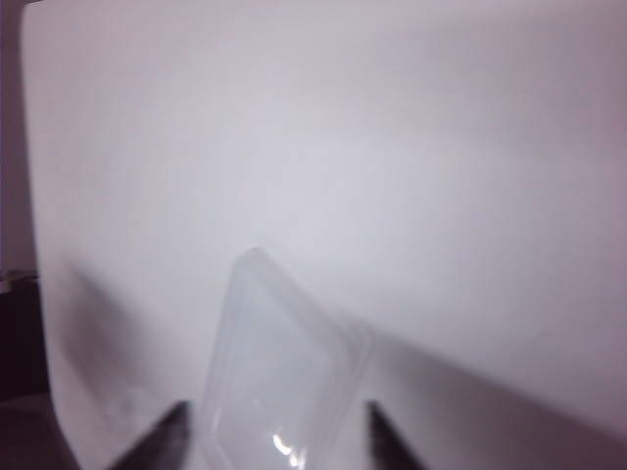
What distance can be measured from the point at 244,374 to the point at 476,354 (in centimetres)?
12.0

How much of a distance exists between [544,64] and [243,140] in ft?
0.397

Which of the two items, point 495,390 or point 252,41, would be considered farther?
point 252,41

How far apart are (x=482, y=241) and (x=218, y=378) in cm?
15.9

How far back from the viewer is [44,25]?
0.408 metres

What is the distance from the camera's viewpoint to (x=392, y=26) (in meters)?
0.126

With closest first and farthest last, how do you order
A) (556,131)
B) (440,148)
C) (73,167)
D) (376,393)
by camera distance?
(556,131) < (440,148) < (376,393) < (73,167)

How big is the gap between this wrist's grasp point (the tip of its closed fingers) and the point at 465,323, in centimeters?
5.5

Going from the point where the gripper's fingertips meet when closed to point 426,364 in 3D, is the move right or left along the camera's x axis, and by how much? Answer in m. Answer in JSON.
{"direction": "right", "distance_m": 0.040}

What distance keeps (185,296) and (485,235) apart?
0.177 meters

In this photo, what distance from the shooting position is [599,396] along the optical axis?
0.096 metres

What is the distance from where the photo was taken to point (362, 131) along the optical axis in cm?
13.8

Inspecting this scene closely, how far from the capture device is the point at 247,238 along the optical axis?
7.59 inches

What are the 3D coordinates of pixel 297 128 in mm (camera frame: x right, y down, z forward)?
(-8, -38, 161)

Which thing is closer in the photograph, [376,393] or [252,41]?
[376,393]

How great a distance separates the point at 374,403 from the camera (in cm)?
14.6

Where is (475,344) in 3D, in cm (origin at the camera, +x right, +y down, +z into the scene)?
(4.1, 2.9, 11.7)

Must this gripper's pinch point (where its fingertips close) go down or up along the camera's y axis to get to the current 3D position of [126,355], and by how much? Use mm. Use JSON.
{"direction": "down", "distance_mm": 50}

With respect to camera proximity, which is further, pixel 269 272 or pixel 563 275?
pixel 269 272

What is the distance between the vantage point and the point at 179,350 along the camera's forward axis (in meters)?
0.255

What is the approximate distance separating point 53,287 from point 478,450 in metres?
0.482

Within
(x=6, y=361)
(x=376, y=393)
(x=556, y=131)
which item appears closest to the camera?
(x=556, y=131)

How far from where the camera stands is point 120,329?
1.065 feet

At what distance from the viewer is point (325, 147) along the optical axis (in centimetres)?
15.1

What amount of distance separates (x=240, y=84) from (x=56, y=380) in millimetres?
488

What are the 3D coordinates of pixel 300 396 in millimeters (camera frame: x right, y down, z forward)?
(-7, 64, 175)

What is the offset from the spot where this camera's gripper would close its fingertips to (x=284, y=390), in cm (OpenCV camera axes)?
(-0.5, 2.7, 8.7)
